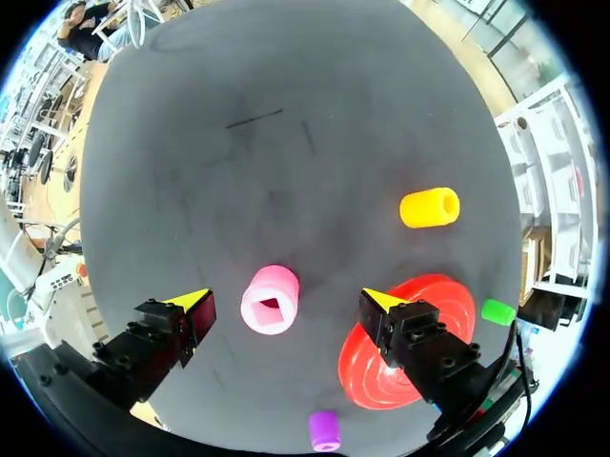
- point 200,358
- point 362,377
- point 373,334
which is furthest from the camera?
point 200,358

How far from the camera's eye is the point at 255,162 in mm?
165

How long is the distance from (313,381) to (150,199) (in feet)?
0.82

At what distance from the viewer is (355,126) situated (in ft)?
0.54

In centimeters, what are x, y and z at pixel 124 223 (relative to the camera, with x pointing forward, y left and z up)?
(17.0, 19.3, -0.1)

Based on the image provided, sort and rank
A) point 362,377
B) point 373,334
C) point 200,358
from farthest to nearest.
point 200,358
point 362,377
point 373,334

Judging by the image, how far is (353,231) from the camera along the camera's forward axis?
0.16 m

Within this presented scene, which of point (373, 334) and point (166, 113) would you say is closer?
point (373, 334)

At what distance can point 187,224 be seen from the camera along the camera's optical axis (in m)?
0.17

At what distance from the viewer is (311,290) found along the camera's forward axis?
0.16 meters

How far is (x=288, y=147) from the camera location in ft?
0.54

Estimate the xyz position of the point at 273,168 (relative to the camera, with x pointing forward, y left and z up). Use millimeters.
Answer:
(165, 18, 45)

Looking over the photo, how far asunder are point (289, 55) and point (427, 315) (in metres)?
0.25

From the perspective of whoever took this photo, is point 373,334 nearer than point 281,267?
Yes

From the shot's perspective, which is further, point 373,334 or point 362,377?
point 362,377

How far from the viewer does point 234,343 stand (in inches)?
6.41

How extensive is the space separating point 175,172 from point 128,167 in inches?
3.23

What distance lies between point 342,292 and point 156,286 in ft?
0.60

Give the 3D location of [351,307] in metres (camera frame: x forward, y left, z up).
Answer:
(0.160, -0.050, -0.075)

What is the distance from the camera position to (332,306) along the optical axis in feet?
0.53

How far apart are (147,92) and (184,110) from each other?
3.75 inches

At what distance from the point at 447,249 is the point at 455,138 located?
0.13 meters

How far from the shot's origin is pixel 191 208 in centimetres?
16.6
